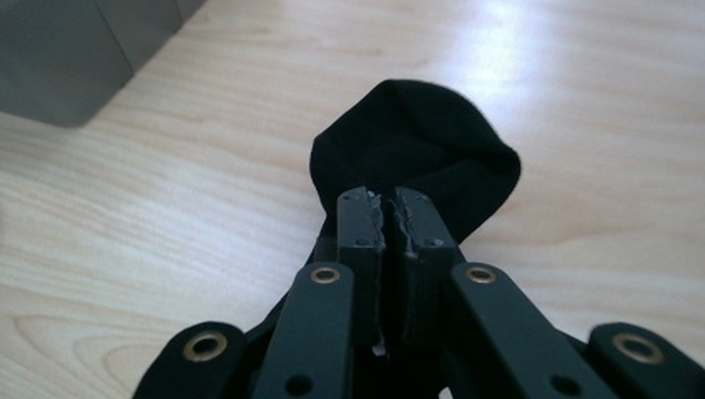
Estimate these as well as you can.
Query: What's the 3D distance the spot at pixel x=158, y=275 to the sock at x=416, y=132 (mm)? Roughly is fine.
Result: 132 mm
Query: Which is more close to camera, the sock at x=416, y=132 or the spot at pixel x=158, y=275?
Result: the sock at x=416, y=132
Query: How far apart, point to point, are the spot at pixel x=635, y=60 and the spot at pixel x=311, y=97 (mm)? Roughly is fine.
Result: 227 mm
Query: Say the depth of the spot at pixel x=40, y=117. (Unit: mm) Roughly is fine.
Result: 206 mm
